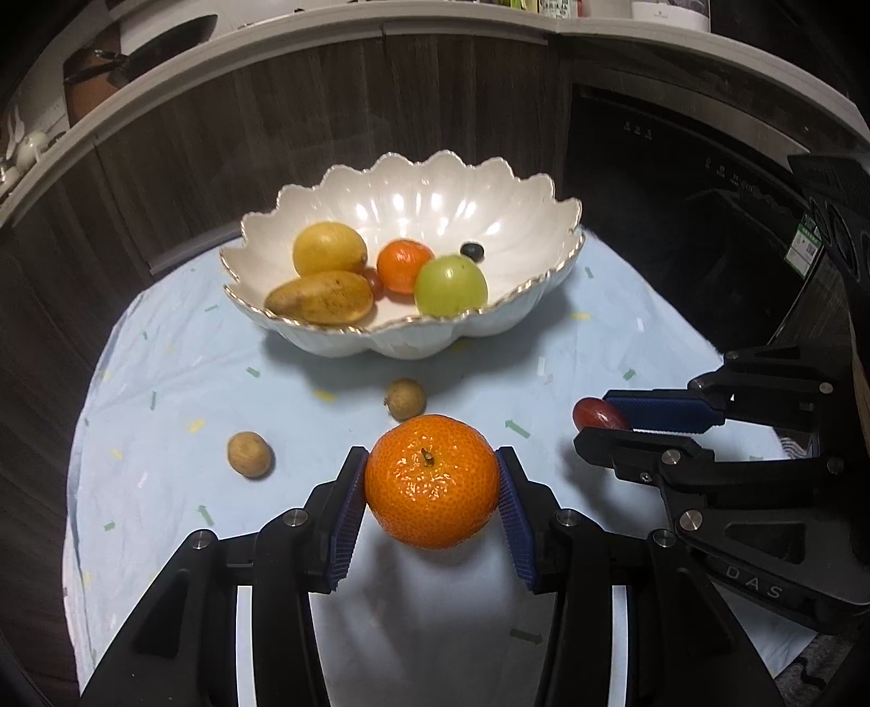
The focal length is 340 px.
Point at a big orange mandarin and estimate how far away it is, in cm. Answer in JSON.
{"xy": [433, 470], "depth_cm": 9.6}
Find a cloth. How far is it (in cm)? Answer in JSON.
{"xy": [418, 627], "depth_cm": 11.9}
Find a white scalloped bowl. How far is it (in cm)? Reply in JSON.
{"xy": [439, 202], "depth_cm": 32.5}
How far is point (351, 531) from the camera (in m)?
0.088
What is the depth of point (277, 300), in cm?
19.6
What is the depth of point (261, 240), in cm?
25.5
